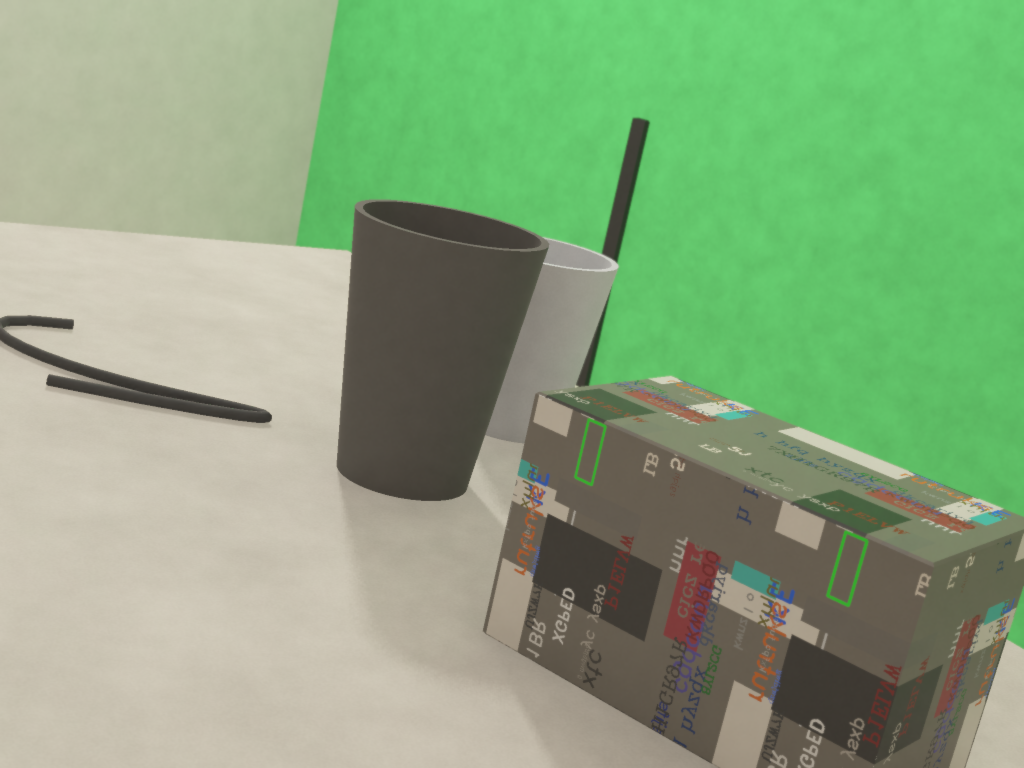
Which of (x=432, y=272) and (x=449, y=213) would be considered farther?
(x=449, y=213)

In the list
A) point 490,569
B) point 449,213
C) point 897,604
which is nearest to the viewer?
point 897,604

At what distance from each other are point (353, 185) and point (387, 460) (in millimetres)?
3503

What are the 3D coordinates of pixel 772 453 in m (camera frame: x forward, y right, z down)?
(0.442, 0.075, 0.020)

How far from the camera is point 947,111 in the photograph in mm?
2946

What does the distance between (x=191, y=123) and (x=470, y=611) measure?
345.5cm

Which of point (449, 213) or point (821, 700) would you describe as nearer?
point (821, 700)

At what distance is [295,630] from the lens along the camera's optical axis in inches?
17.68

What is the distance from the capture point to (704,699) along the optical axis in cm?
42.3

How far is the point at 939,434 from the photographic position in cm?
300.2

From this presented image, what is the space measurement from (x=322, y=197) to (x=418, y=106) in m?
0.417

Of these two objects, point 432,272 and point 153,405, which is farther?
point 153,405

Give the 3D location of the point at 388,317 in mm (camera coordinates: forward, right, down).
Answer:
(551, -44, -24)

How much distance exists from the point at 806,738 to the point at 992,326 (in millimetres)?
2658

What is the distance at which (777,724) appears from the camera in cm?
40.8

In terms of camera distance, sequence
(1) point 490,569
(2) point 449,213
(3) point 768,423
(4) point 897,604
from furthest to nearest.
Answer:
1. (2) point 449,213
2. (1) point 490,569
3. (3) point 768,423
4. (4) point 897,604

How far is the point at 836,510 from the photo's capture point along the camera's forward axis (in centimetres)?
40.2

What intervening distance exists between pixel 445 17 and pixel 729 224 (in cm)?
96.9

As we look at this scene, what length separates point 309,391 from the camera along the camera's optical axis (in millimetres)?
679

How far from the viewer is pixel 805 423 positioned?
3192 millimetres

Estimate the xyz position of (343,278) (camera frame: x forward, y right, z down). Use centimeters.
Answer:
(91.1, -10.0, -6.3)

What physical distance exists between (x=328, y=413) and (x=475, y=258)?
0.143 meters

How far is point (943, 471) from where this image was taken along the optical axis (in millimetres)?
3002
